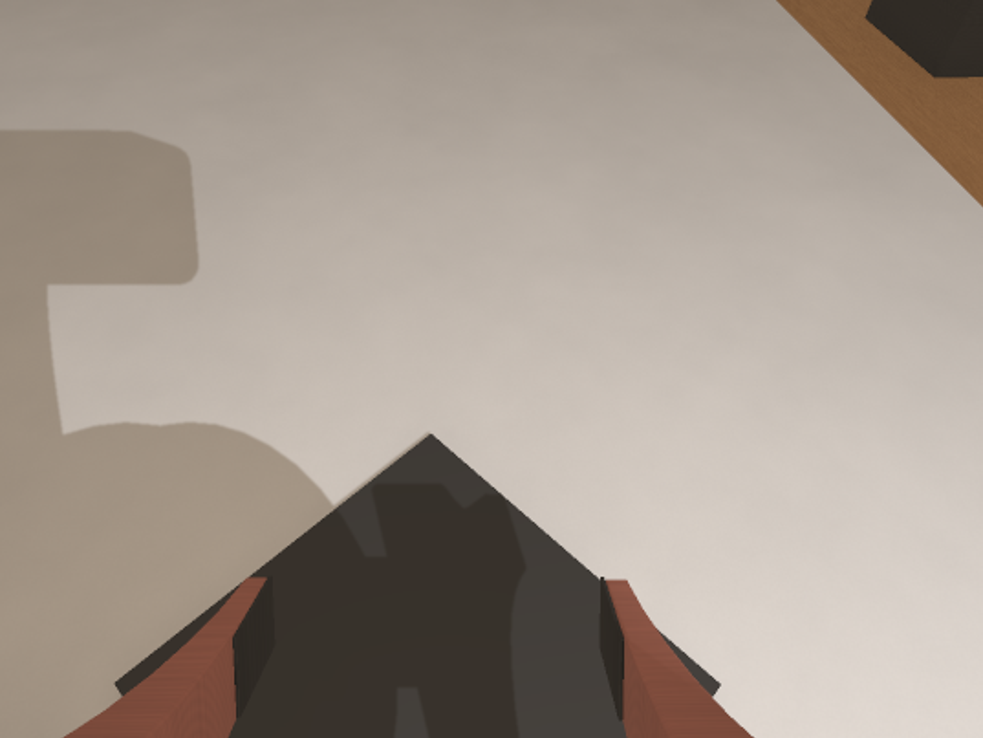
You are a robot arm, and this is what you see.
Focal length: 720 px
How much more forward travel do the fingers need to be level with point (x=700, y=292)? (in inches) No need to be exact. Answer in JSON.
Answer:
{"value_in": 6}
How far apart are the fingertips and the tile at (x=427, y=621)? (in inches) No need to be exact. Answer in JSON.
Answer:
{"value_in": 2}
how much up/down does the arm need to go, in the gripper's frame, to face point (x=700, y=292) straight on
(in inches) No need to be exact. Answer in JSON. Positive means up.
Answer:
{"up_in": 2}
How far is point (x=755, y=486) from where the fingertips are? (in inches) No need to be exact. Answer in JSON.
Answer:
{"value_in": 5}
